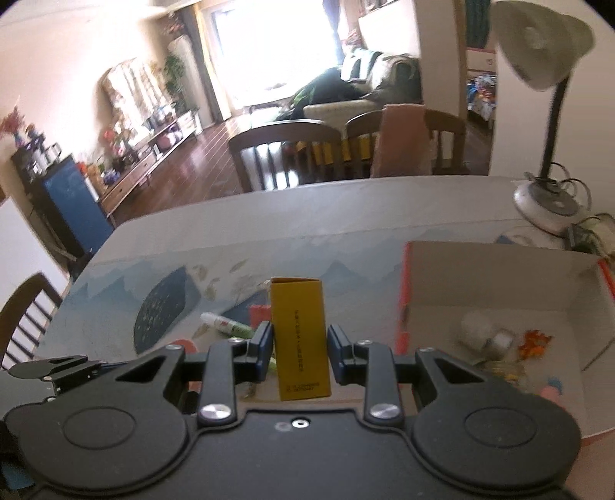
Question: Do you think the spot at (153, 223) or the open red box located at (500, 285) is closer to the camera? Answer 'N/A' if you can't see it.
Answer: the open red box located at (500, 285)

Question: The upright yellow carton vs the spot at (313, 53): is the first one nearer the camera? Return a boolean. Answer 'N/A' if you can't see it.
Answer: true

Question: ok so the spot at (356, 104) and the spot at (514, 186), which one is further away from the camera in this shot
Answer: the spot at (356, 104)

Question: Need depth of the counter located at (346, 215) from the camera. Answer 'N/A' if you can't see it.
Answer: 52.3 cm

